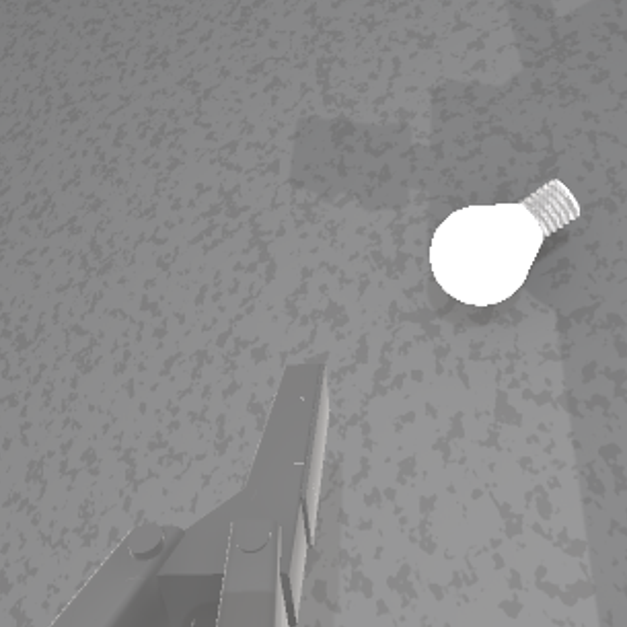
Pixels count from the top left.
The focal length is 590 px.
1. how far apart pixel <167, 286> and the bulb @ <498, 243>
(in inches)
5.2 in.
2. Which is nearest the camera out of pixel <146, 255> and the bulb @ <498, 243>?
The bulb @ <498, 243>.
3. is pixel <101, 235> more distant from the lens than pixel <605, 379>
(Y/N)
Y.
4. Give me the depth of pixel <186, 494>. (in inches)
8.0 in.
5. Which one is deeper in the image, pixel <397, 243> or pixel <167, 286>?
Pixel <167, 286>.
